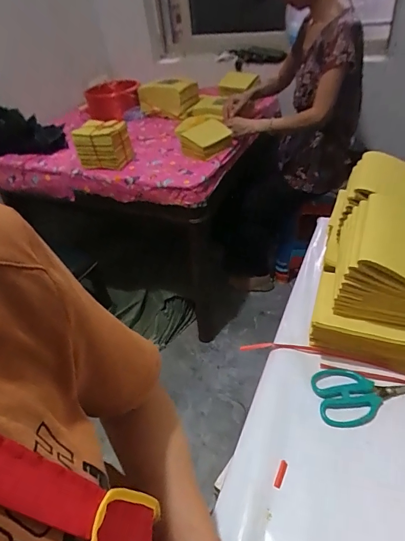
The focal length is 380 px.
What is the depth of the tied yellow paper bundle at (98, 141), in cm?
137.8
